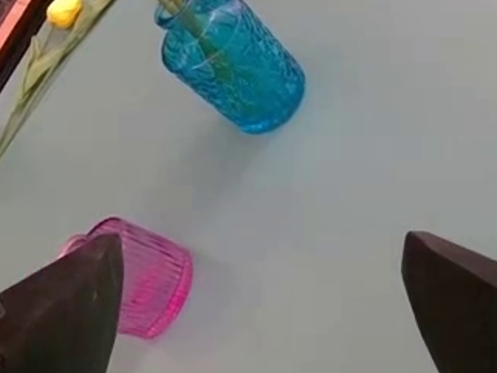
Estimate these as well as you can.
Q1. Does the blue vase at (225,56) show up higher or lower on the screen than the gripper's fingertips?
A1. higher

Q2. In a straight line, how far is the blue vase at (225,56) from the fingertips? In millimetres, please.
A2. 216 millimetres

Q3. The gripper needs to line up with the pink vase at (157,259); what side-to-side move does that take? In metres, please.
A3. 0.055 metres to the left

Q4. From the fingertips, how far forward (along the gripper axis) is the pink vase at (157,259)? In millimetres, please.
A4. 183 millimetres

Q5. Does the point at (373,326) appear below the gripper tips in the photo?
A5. yes

